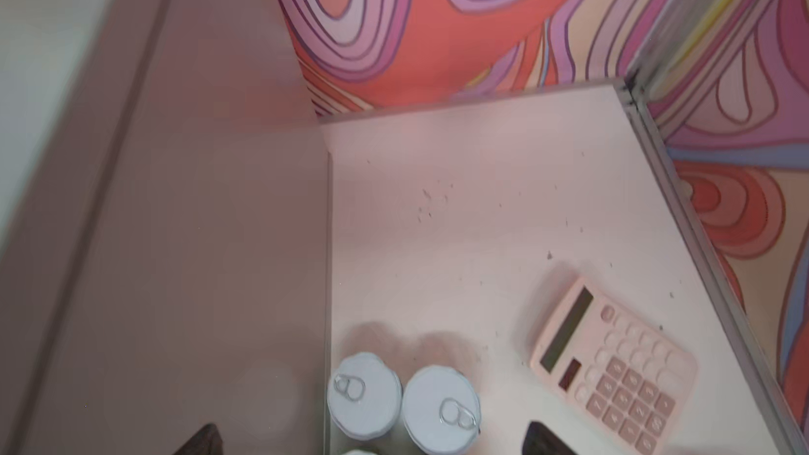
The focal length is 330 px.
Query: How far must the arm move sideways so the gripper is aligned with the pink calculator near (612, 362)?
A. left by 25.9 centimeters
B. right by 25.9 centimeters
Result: B
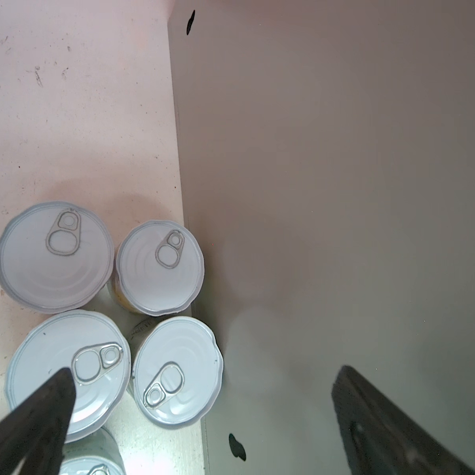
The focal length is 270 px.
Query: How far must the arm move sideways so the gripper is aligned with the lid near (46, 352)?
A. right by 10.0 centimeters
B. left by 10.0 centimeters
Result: B
